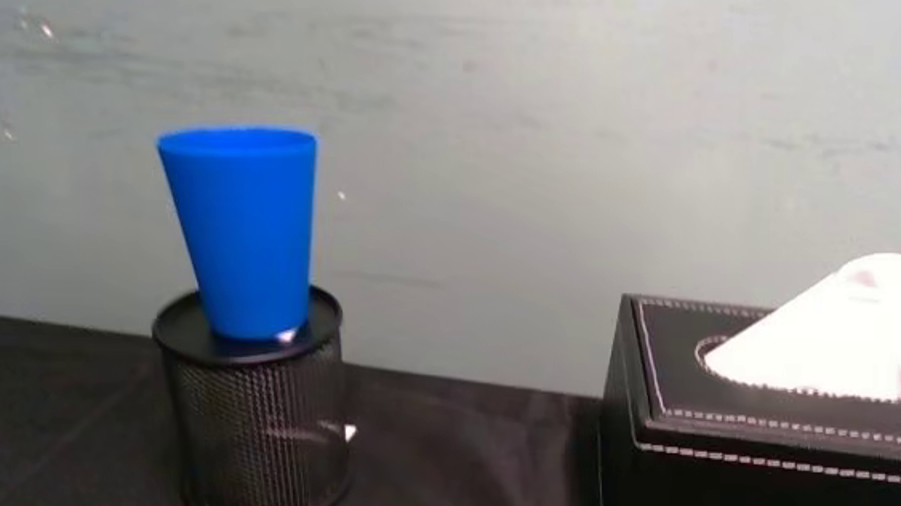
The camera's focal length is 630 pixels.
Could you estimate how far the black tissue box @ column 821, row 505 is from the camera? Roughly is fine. That's 24 centimeters.
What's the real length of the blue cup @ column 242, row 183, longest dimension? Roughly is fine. That's around 9 centimeters.
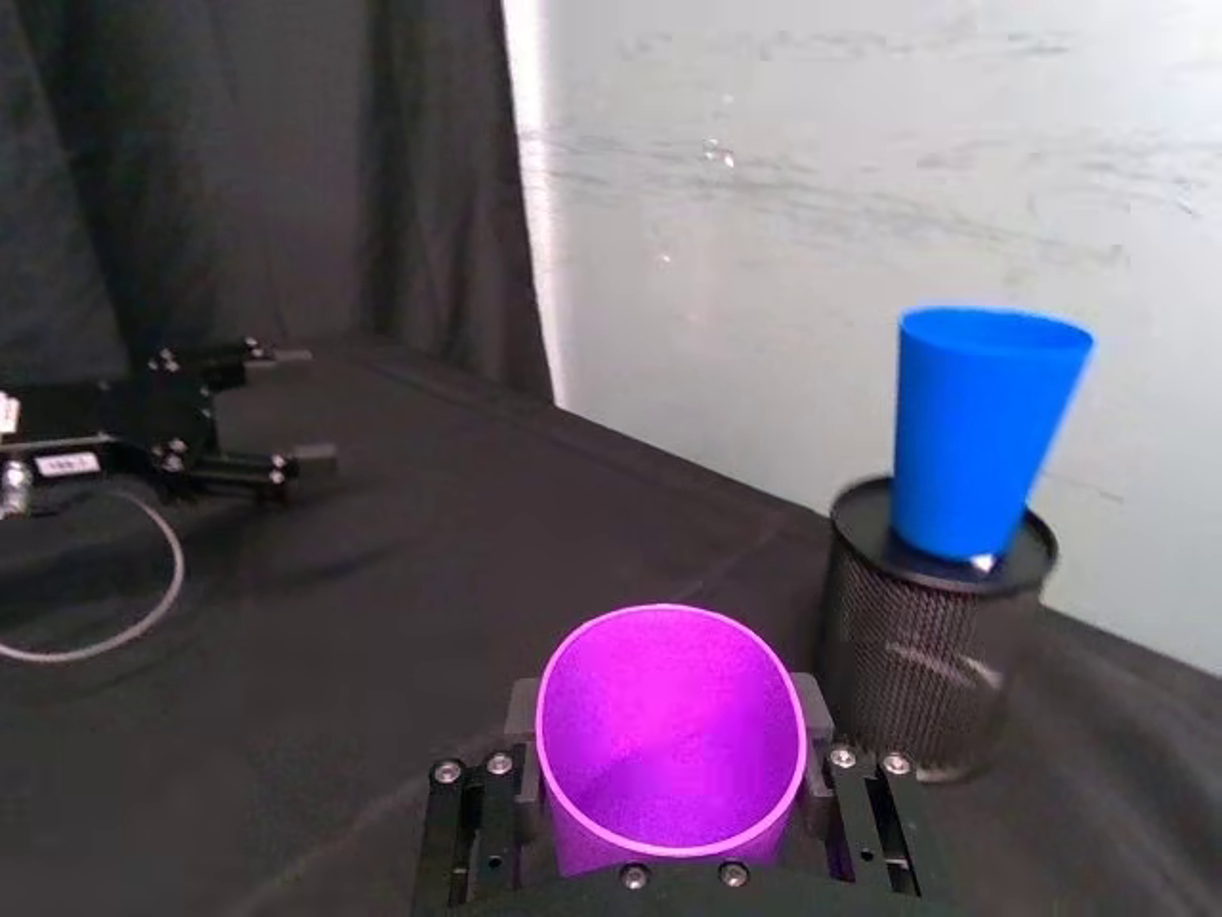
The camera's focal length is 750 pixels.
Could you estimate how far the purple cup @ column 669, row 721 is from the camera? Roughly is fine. That's 17 centimeters.
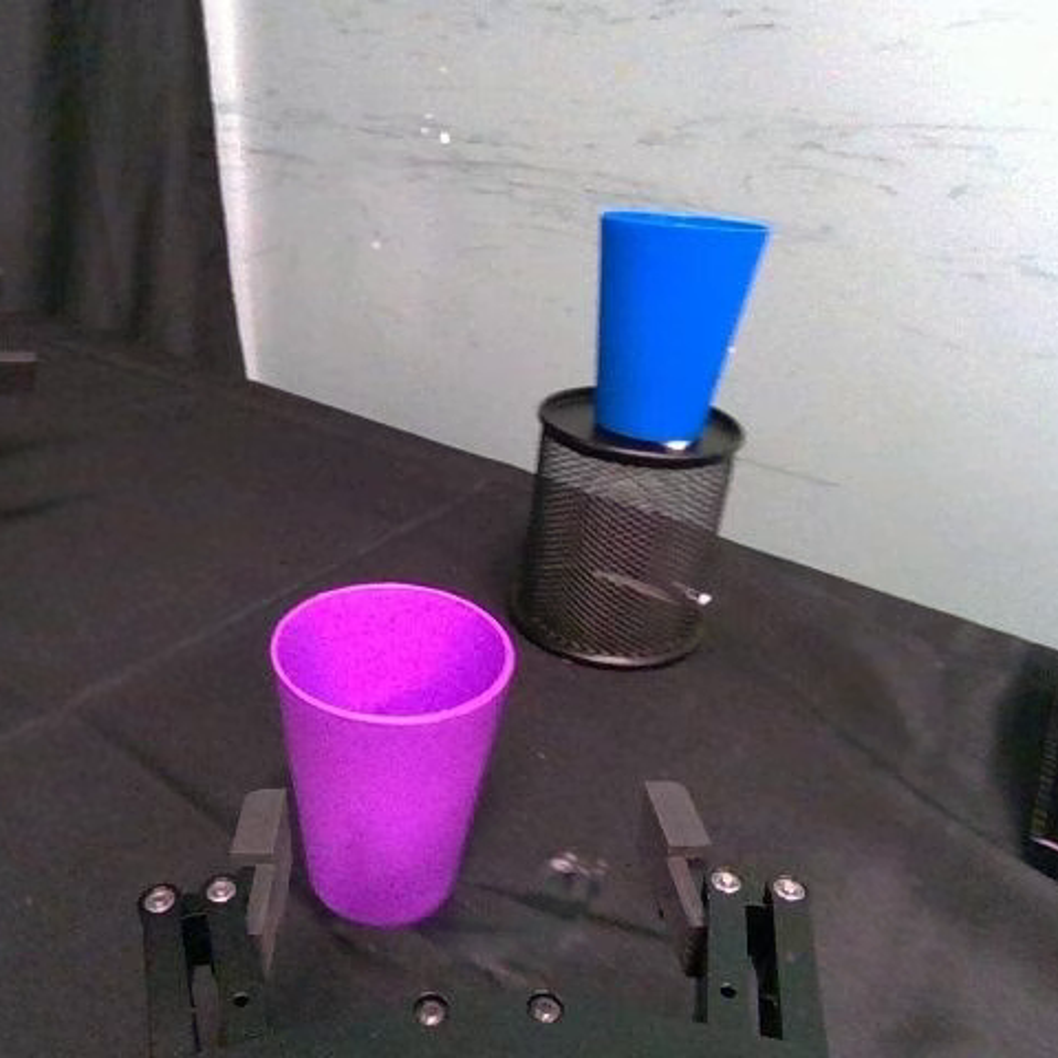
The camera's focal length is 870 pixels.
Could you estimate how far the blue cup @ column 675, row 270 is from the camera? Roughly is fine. That's 31 centimeters.
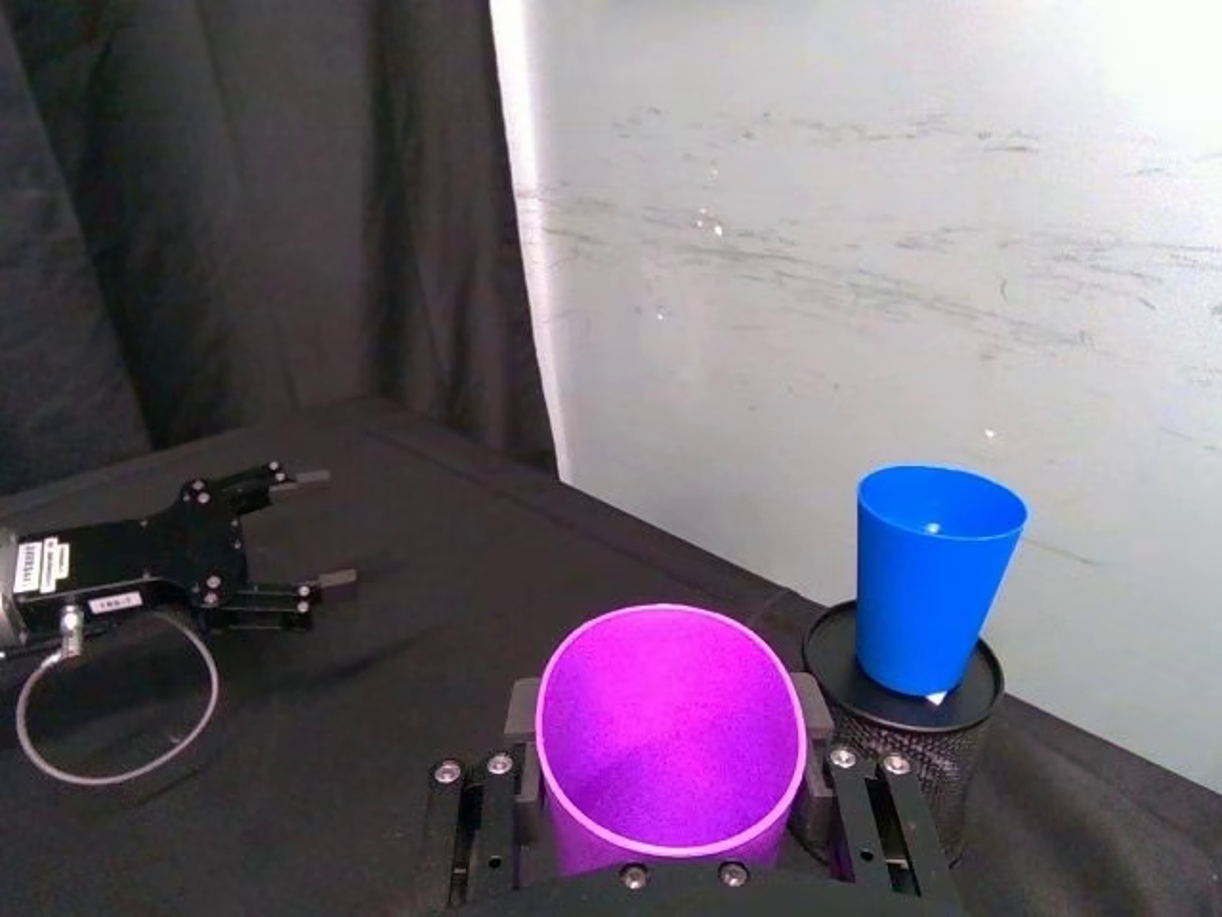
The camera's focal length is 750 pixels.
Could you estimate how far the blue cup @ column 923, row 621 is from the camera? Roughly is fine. That's 29 centimeters.
